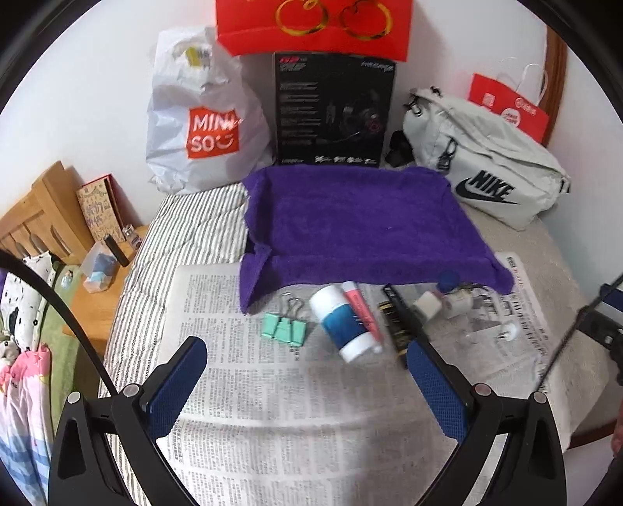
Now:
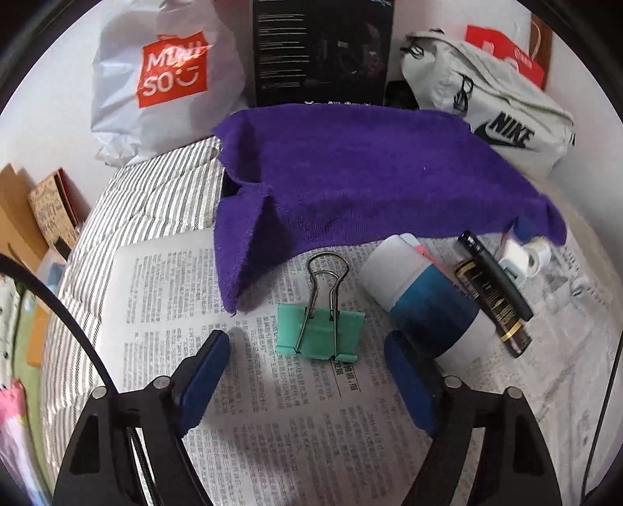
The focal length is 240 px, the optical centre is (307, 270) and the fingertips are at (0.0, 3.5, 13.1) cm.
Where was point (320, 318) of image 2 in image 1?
[284, 323]
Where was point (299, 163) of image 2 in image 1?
[298, 221]
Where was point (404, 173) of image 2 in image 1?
[371, 233]
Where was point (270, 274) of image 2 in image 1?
[267, 296]
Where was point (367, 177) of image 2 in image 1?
[342, 236]
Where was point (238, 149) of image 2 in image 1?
[257, 209]
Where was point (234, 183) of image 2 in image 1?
[251, 241]
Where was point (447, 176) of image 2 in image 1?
[406, 235]
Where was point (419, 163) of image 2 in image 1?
[387, 223]
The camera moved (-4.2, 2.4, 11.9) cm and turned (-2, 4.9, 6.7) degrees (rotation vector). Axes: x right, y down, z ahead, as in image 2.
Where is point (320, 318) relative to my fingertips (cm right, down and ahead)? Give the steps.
In image 1: (284, 323)
Lens distortion: small
Corrected for the turn = (284, 323) rotated by (2, -4.9, -6.7) degrees = (269, 318)
Parallax in x = 269 - 320 = -51 px
Pixels from centre = 269 - 307 = -38 px
Depth = (focal length · move right - pixels from centre · move ahead) / parallax = (240 · (-4.2) - (-38) · 11.9) / (-51) = (-1008 - (-452.2)) / (-51) = -555.8 / (-51) = 10.9 cm
Right of the camera = (x - centre x) · depth / focal length = (320 - 307) · 10.9 / 240 = 0.6 cm
Down from the camera = (y - centre y) · depth / focal length = (318 - 270) · 10.9 / 240 = 2.2 cm
From the fingertips = (right, down, depth) - fingertips = (0.6, 2.2, 10.9) - (0.0, 3.5, 13.1) = (0.6, -1.3, -2.2) cm
Between the fingers? maybe
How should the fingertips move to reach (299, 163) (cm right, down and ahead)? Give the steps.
In image 1: (298, 221)
Lens distortion: too large to triangulate
Depth by eye ≈ 21.1 cm
Right of the camera ≈ -0.8 cm
Down from the camera ≈ -10.1 cm
From the fingertips = (right, down, depth) - fingertips = (-0.8, -10.1, 21.1) - (0.0, 3.5, 13.1) = (-0.8, -13.6, 8.0) cm
Between the fingers? no
